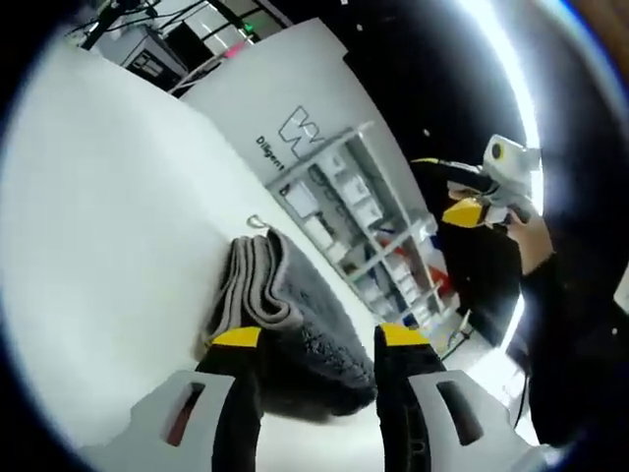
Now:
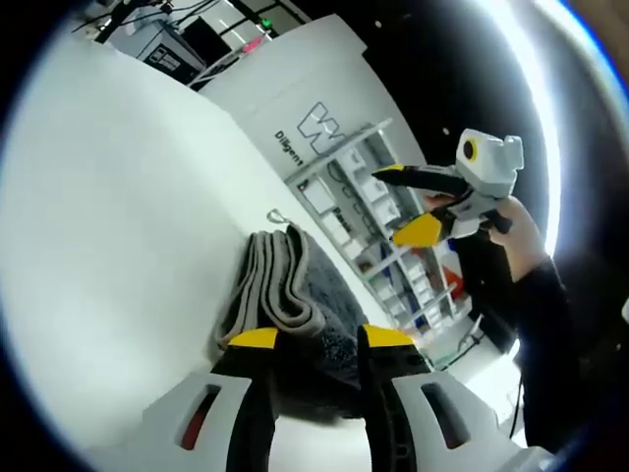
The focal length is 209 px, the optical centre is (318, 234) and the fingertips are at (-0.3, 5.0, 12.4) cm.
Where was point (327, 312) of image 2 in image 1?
[306, 311]
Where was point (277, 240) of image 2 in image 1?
[258, 244]
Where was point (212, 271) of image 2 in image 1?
[196, 276]
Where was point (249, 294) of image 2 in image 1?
[232, 296]
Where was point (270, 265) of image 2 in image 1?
[252, 268]
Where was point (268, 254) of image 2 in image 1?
[250, 258]
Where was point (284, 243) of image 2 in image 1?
[265, 247]
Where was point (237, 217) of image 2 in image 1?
[219, 224]
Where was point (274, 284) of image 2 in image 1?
[256, 286]
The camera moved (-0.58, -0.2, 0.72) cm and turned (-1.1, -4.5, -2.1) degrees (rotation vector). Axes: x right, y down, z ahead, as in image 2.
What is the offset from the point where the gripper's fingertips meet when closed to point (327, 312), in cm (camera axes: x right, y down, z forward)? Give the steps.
Same point in image 1: (306, 311)
Lens distortion: small
Corrected for the turn = (306, 311) rotated by (1.1, 4.5, 2.1) degrees = (320, 306)
Disparity in x = 320 - 327 = -7 px, too small to triangulate
Depth ~ 12.4 cm
Right of the camera ~ 0.6 cm
Down from the camera ~ 4.9 cm
From the fingertips = (right, down, depth) - fingertips = (0.6, 4.9, 12.4) - (-0.3, 5.0, 12.4) = (0.9, -0.1, 0.0) cm
Between the fingers? yes
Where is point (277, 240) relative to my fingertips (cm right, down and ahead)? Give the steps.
Same point in image 1: (258, 244)
Lens distortion: small
Corrected for the turn = (258, 244) rotated by (1.1, 4.5, 2.1) degrees = (275, 238)
Disparity in x = 275 - 277 = -2 px, too small to triangulate
Depth ~ 20.3 cm
Right of the camera = (x - centre x) * depth / focal length = (277 - 318) * 20.3 / 209 = -4.0 cm
Down from the camera = (y - centre y) * depth / focal length = (240 - 234) * 20.3 / 209 = 0.6 cm
From the fingertips = (right, down, depth) - fingertips = (-4.0, 0.6, 20.3) - (-0.3, 5.0, 12.4) = (-3.7, -4.4, 7.9) cm
Between the fingers? no
